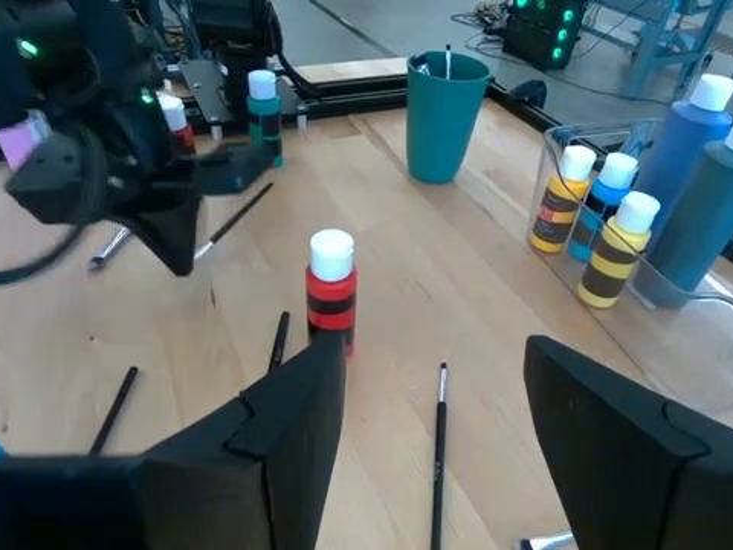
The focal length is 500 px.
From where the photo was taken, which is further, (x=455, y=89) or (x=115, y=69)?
(x=455, y=89)

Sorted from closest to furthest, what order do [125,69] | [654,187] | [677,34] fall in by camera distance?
[125,69]
[654,187]
[677,34]

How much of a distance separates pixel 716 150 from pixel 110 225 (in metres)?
0.511

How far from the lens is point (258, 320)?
39.2cm

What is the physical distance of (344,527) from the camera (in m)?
0.278

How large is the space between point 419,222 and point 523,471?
0.267m

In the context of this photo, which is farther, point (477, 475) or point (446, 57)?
point (446, 57)

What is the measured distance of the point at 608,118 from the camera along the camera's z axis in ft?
9.203

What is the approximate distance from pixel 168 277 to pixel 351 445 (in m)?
0.217

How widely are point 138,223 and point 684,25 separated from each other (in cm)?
381.3

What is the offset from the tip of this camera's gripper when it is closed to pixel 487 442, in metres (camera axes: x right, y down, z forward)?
(0.063, 0.092, 0.212)

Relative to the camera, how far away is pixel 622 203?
0.368m

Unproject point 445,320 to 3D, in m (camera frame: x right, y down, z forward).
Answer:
(0.065, 0.036, 0.402)

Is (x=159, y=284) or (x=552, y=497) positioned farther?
(x=159, y=284)

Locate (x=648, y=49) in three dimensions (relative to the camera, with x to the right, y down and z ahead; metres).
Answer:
(1.779, -1.420, 2.989)

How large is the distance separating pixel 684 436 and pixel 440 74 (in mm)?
529

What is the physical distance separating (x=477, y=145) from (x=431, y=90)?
6.74 inches

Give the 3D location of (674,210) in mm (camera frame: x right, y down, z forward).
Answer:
(252, -53, 389)

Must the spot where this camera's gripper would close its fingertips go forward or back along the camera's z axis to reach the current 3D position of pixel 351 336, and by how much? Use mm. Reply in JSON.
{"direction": "forward", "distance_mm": 248}

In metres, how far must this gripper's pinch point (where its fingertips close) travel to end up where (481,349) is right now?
0.283

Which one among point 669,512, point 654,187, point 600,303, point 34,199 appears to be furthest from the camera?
point 654,187

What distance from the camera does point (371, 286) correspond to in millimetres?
428

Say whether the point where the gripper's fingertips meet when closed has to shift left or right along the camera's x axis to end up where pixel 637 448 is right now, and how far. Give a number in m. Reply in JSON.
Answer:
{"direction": "right", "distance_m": 0.019}

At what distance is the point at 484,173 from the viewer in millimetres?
584

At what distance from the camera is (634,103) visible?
118.63 inches

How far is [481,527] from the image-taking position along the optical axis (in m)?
0.280

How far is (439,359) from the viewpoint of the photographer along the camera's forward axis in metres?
0.370
